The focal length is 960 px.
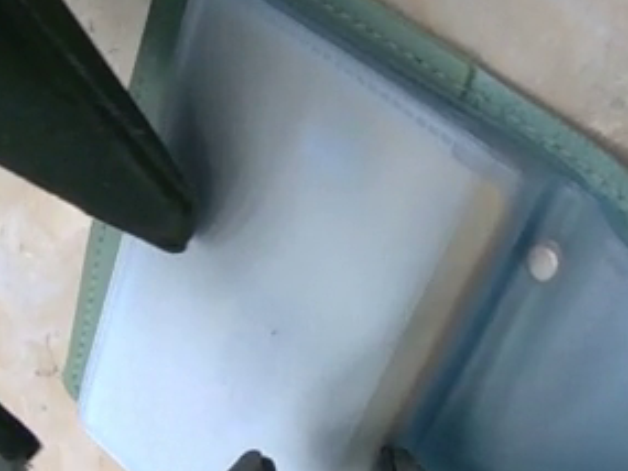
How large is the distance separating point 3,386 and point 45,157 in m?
0.11

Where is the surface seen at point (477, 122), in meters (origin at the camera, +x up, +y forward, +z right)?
(0.015, 0.129, 0.022)

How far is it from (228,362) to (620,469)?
0.07 m

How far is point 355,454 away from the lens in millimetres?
145

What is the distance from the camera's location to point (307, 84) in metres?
0.14

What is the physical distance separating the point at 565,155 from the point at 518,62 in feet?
0.05

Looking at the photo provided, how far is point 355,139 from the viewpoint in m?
0.13

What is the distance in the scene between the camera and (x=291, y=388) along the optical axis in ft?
0.49

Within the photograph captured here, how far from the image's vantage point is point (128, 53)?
7.05 inches

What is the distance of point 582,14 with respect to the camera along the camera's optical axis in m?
0.12

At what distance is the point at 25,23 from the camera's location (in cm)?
13.2

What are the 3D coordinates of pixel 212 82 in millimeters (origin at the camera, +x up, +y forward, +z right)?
(23, 150, -15)

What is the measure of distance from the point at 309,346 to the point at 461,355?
25 mm

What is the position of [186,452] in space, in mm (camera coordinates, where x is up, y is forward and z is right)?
(-40, 171, -23)

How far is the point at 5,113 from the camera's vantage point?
0.15 meters

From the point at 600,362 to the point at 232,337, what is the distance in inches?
2.48

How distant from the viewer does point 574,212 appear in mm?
121

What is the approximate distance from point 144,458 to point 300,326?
0.05 meters

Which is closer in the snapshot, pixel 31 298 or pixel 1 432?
pixel 1 432

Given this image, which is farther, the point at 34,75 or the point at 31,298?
the point at 31,298
